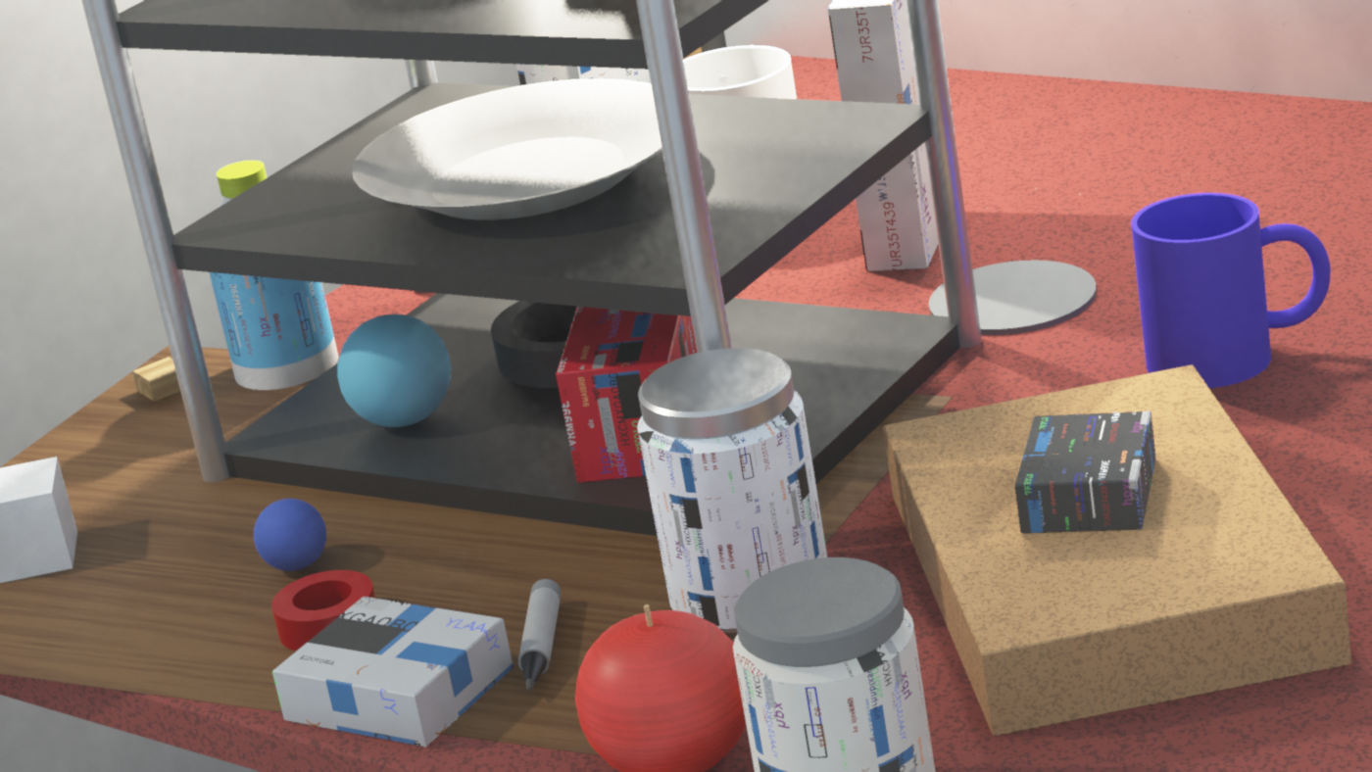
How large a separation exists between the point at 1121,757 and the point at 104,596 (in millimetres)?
608

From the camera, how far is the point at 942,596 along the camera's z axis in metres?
1.464

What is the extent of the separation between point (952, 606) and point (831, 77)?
35.01 inches

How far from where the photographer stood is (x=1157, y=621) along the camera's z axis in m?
1.356

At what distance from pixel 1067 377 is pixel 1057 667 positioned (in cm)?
37.6

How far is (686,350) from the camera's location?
1.677 metres

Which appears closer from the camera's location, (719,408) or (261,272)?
(719,408)

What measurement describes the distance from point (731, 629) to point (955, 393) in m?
0.283

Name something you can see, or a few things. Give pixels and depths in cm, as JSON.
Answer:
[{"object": "ball", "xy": [290, 534], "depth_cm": 161.7}]

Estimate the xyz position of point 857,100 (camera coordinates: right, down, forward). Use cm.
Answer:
(10.7, -17.7, 184.7)

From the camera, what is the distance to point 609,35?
1.482m

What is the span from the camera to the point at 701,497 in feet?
4.791

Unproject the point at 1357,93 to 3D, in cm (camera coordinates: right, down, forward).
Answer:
(45.9, -20.0, 203.0)

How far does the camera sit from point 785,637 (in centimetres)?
125.7

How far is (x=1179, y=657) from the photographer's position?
1365 millimetres

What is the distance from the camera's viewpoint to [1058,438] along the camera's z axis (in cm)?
147.7

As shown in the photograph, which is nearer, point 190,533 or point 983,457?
point 983,457
